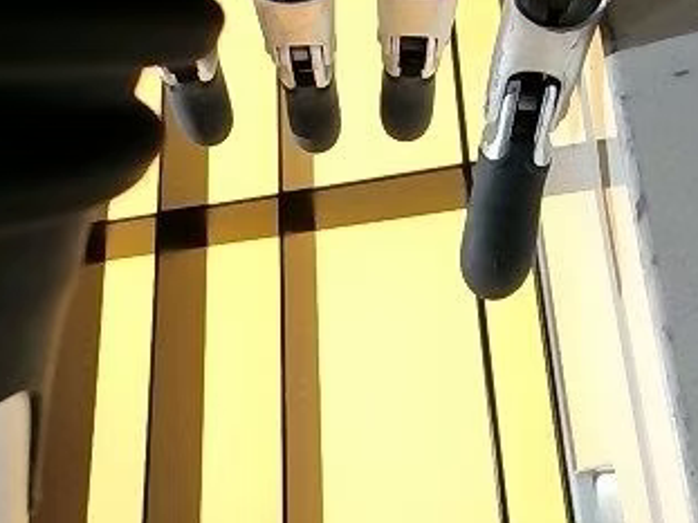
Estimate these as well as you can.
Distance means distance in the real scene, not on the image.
* **range point x=106, y=108 to point x=476, y=261:** 0.09 metres.
* **depth to point x=7, y=474:** 0.07 metres.
* **further back: point x=409, y=117 or point x=16, y=402:** Point x=409, y=117.
* **depth of point x=106, y=108:** 0.06 metres.
* **point x=297, y=126 to point x=638, y=200 depth separation:** 0.06 metres.
* **point x=476, y=261 z distance from camera:** 0.14 metres.
